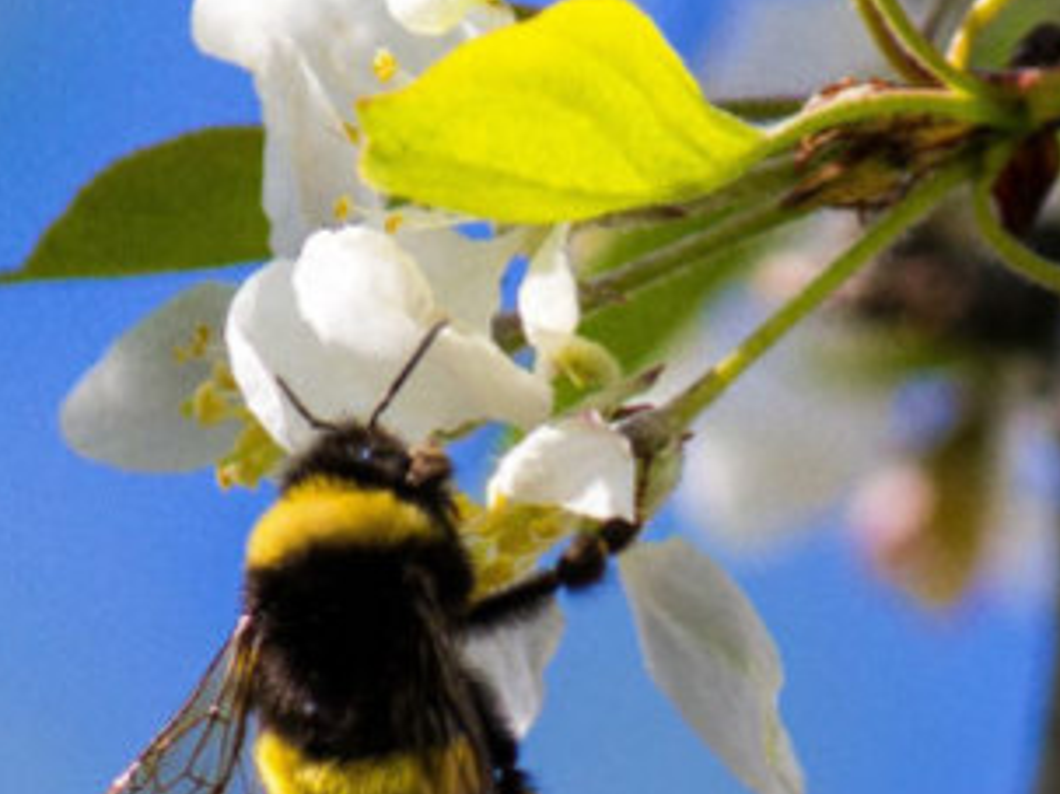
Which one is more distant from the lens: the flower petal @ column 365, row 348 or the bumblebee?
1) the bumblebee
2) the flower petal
1

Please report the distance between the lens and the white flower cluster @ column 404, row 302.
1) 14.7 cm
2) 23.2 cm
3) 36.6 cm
1

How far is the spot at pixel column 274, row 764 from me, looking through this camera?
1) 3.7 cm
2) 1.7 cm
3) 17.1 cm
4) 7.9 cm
3

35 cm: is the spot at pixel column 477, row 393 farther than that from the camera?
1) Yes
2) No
2

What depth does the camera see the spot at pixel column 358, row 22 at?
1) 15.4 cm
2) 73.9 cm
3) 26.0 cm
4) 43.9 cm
1

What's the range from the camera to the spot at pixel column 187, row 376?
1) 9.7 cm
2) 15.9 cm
2

